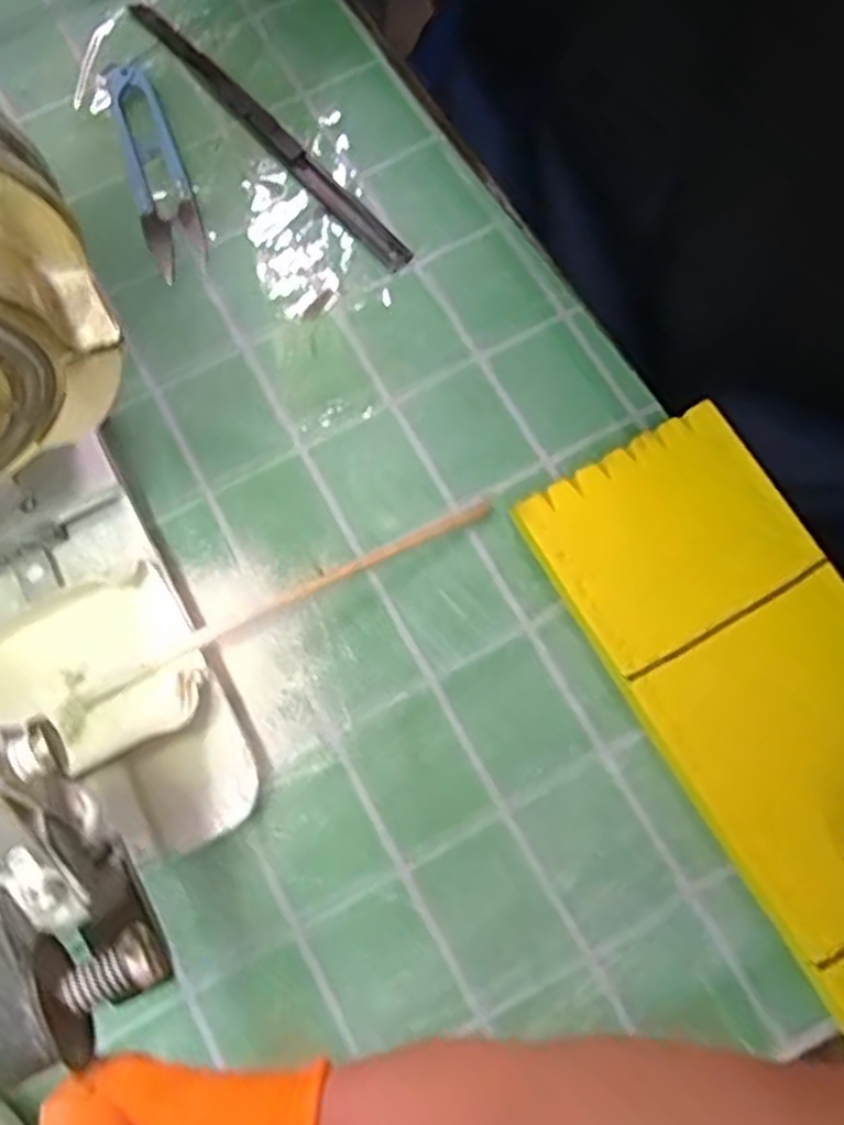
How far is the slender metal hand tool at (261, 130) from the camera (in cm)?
36.5
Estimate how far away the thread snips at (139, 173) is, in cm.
36.2
